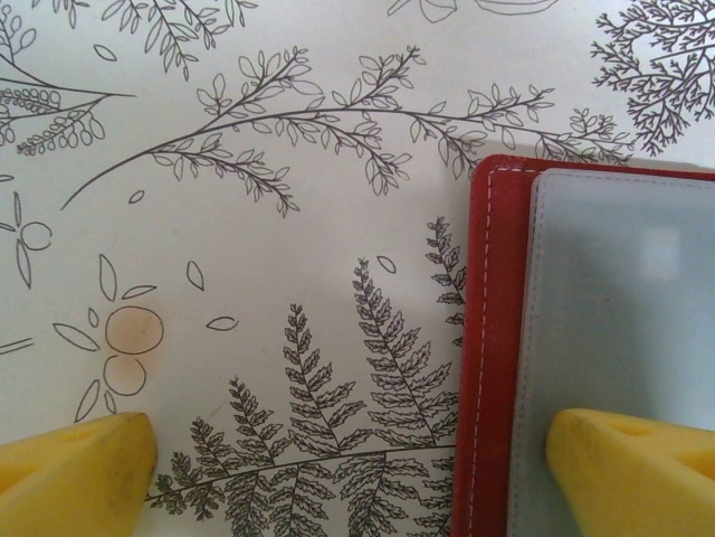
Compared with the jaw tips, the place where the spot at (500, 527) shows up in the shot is lower.
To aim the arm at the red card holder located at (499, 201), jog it 3 cm to the right and 4 cm up.
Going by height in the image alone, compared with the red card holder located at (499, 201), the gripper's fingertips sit lower.
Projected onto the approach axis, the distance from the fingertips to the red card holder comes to 2 cm.
